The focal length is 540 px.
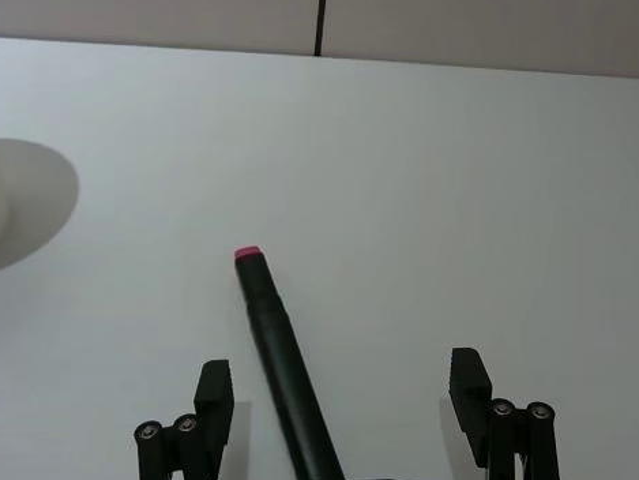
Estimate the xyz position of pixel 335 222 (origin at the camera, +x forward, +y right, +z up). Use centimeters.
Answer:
(27.9, 0.9, 0.9)

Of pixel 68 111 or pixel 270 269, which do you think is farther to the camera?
pixel 68 111

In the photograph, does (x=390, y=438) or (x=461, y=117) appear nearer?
(x=390, y=438)

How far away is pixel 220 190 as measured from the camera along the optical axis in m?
0.283

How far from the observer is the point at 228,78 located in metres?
0.335

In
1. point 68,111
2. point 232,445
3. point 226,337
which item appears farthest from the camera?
point 68,111

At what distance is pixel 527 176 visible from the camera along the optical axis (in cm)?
31.0

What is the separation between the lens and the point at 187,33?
13.59 inches

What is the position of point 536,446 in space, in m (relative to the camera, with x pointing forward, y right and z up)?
(0.139, 0.056, -0.053)

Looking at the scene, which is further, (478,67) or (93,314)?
(478,67)

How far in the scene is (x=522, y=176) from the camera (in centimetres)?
30.9

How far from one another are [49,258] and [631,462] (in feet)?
0.888

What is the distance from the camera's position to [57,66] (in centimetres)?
32.8

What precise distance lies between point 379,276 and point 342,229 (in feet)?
0.103

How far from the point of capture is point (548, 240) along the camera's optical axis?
286 mm

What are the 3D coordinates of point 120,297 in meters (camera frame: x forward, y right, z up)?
(0.245, -0.090, -0.026)

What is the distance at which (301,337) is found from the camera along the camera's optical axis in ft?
0.797

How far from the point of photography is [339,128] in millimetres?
316

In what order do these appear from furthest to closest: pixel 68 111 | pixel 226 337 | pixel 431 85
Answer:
pixel 431 85 > pixel 68 111 > pixel 226 337

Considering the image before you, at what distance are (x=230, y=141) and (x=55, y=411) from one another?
0.161 metres

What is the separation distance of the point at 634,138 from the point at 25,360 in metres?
0.361

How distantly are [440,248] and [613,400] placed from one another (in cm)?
10.3

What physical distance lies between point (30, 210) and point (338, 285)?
0.511ft
